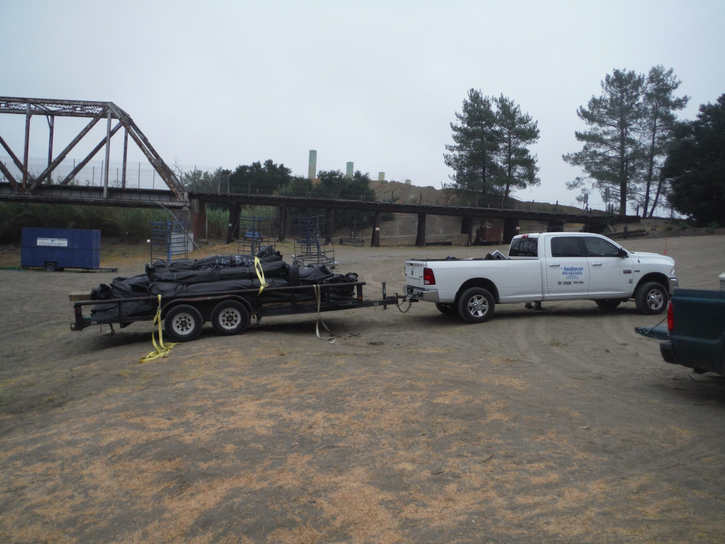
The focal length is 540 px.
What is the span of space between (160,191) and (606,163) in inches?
1584

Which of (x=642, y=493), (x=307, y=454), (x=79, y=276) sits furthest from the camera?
(x=79, y=276)

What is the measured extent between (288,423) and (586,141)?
53.2m

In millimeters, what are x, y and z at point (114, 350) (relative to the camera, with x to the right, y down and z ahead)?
(-4385, 1385, 9516)

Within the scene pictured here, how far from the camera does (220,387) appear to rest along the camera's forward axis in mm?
6672

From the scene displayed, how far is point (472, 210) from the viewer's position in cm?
4556

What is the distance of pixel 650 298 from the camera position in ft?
39.2

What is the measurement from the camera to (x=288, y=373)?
7285mm

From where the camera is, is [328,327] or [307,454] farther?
[328,327]

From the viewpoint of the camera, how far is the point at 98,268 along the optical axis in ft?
89.3

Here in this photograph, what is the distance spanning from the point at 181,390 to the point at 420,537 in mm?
4135

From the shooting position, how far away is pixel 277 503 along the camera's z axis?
3.77 m

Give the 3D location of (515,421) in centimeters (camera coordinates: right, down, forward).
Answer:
(150, 146, 527)

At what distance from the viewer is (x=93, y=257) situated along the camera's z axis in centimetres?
2681

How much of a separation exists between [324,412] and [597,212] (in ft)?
171

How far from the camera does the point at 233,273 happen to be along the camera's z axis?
999 cm

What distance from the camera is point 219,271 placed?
9984 mm

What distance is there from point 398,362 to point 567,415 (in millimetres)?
2936

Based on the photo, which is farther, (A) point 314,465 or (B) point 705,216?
(B) point 705,216

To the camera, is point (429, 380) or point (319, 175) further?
point (319, 175)

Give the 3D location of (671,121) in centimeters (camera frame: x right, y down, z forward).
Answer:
(2866, -1392, 4994)

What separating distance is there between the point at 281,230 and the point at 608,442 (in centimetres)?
3640

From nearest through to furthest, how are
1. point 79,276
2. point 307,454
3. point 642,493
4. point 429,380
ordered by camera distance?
point 642,493 < point 307,454 < point 429,380 < point 79,276
